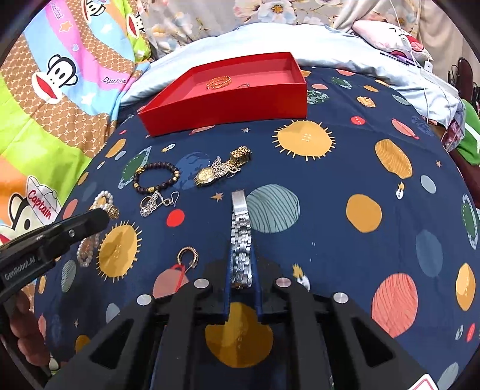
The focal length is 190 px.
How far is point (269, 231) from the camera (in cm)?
14.0
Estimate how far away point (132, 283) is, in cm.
13.6
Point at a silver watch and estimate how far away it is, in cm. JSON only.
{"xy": [240, 265], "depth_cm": 11.5}
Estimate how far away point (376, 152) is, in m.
0.158
